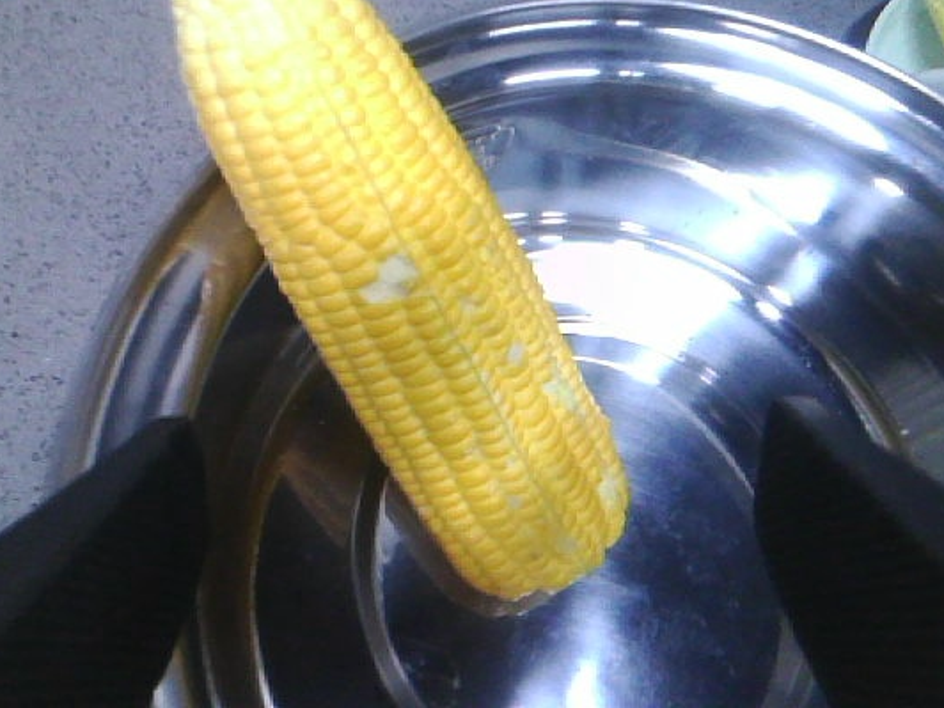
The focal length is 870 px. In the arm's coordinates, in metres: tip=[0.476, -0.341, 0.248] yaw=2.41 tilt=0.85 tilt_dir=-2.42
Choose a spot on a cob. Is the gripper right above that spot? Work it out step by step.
Cob: at (403, 272)
Going straight down, the gripper lands at: (407, 570)
Error right in the image ≈ -0.011 m
Error up in the image ≈ 0.044 m
Image right, in the arm's axes = (cos(yaw), sin(yaw)) = (cos(2.41), sin(2.41)) = (-0.744, 0.668)
Image up, in the arm's axes = (-sin(yaw), cos(yaw)) = (-0.668, -0.744)
Move = error right × image right + error up × image up = -0.011 × (-0.744, 0.668) + 0.044 × (-0.668, -0.744) = (-0.021, -0.040) m
Target = tip + move = (0.476, -0.341) + (-0.021, -0.040) = (0.455, -0.381) m
Length of the move = √((-0.021)² + (-0.040)²) = 0.045 m
Lined up (within 0.02 m)? 0.045 ≥ 0.02, so no
